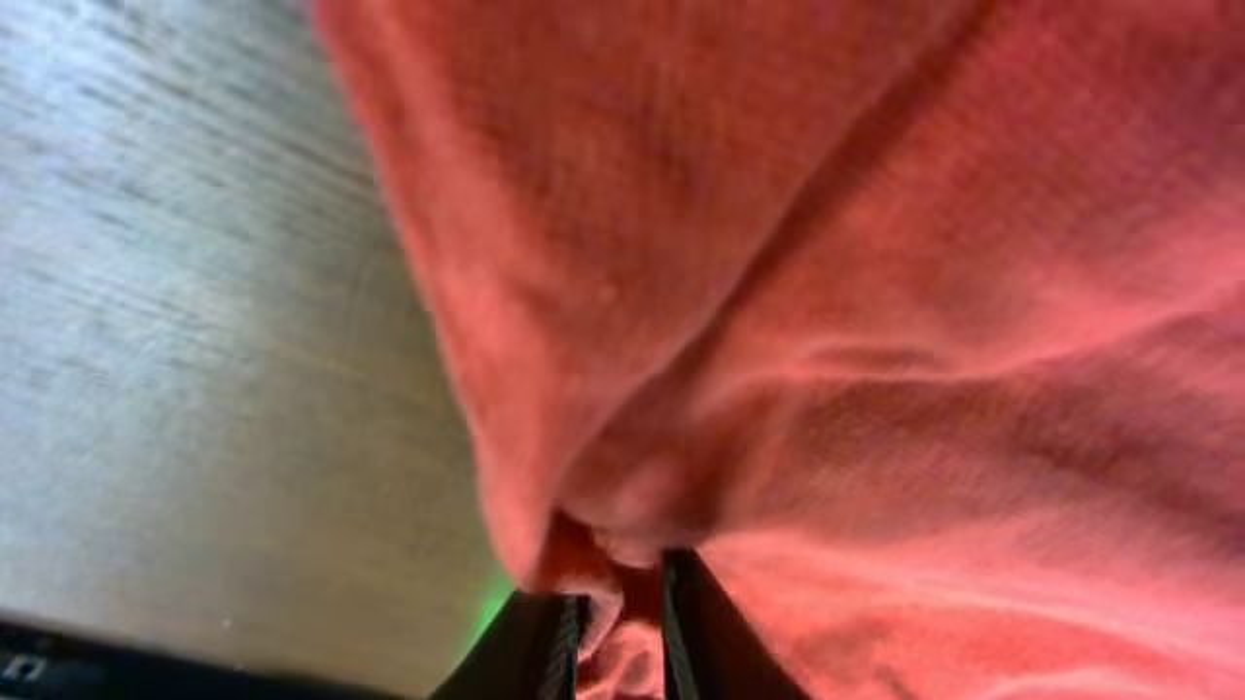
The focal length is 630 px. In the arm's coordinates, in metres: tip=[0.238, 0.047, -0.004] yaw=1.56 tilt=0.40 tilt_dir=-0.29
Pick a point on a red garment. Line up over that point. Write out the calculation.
Red garment: pixel (823, 236)
Where the gripper would land: (618, 574)
Offset right in the picture ≈ 0.017 m
Offset up in the picture ≈ 0.060 m
Picture right, in the arm's axes = (cos(yaw), sin(yaw)) = (cos(1.56), sin(1.56)) = (0.011, 1.000)
Picture up, in the arm's axes = (-sin(yaw), cos(yaw)) = (-1.000, 0.011)
Move = offset right × picture right + offset up × picture up = 0.017 × (0.011, 1.000) + 0.060 × (-1.000, 0.011) = (-0.060, 0.018) m
Target = tip + move = (0.238, 0.047) + (-0.060, 0.018) = (0.178, 0.065) m
Distance to move = √((-0.060)² + 0.018²) = 0.063 m
Lined up before the move (within 0.02 m)? 0.063 ≥ 0.02, so no
